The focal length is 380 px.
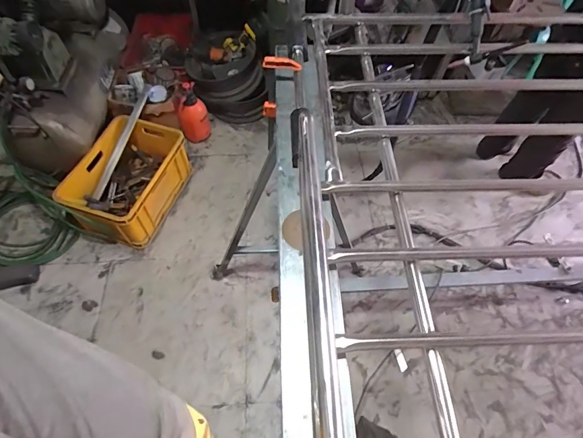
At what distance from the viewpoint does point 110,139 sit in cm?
181.2

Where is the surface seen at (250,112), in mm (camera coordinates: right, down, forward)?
(-234, -610, 2161)

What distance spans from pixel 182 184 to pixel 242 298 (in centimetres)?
65.2

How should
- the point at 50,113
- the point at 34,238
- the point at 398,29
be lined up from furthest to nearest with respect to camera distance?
the point at 398,29 > the point at 34,238 > the point at 50,113

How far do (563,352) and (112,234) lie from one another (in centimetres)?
199.3

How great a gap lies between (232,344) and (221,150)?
1078 mm

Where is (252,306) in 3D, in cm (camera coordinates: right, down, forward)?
(-17.0, 37.6, 161.8)

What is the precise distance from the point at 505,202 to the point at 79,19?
7.765ft

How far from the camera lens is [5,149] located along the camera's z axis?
166.6 cm

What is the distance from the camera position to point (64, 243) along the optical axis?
1759mm

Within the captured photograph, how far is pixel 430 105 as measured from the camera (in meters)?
2.387

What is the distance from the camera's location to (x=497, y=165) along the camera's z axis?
206.8 centimetres

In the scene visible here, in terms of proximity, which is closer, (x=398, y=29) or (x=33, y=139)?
(x=33, y=139)

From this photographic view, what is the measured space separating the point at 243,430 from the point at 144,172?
49.20 inches

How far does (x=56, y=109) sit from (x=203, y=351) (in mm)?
1176

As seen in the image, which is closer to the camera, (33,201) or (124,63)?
(33,201)

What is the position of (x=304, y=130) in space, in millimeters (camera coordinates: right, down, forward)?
(21, -143, 606)

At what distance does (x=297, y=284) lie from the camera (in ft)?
2.059

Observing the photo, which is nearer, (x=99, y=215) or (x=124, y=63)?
(x=99, y=215)

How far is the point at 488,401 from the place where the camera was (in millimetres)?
1428

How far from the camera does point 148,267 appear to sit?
1707 mm

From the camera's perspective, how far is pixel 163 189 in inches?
68.53

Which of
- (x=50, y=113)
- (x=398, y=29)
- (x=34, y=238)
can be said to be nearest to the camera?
(x=50, y=113)
